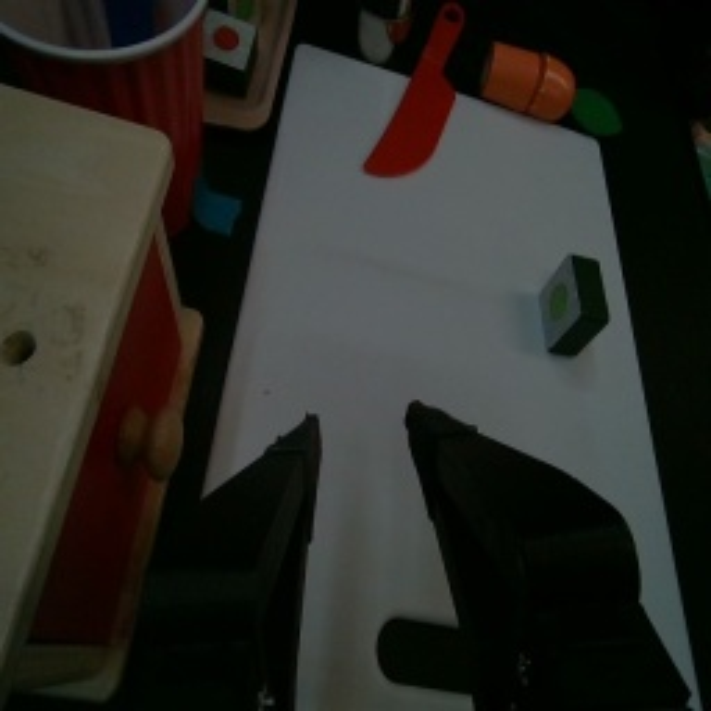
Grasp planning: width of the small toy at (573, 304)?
3.7 cm

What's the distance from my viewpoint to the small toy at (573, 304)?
25.7 cm

